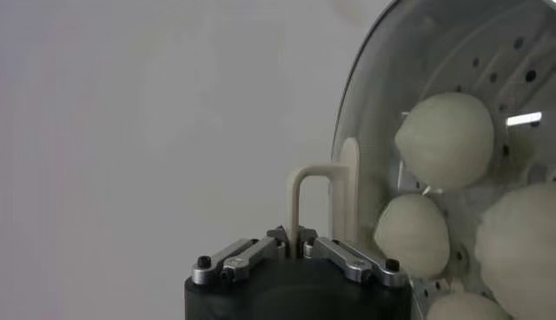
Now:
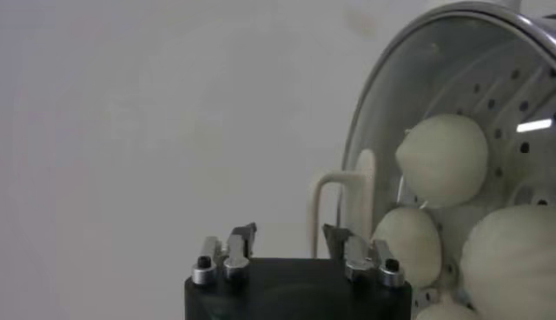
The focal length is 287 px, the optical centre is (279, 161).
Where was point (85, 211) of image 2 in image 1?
[74, 226]
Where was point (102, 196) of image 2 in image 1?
[90, 208]
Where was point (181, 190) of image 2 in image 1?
[172, 196]
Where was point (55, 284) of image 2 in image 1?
[48, 305]
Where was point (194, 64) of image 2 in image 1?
[174, 63]
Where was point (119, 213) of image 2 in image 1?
[110, 225]
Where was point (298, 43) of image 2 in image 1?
[281, 33]
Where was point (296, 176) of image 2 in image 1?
[291, 171]
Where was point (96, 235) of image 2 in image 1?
[88, 249]
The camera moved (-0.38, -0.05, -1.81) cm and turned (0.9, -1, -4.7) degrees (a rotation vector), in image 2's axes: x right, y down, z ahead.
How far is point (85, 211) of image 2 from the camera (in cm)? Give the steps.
Same point in image 1: (74, 226)
Lens distortion: small
With the camera's turn undone = (74, 226) rotated by (-0.9, 1, 4.7) degrees = (76, 213)
Disparity in x = 76 - 85 = -9 px, too small to triangulate
Depth by eye ≈ 50.6 cm
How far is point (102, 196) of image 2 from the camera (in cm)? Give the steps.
Same point in image 1: (90, 208)
Lens distortion: small
With the camera's turn undone = (90, 208) rotated by (-0.9, 1, 4.7) degrees = (93, 197)
Disparity in x = 93 - 102 = -9 px, too small to triangulate
Depth by eye ≈ 50.8 cm
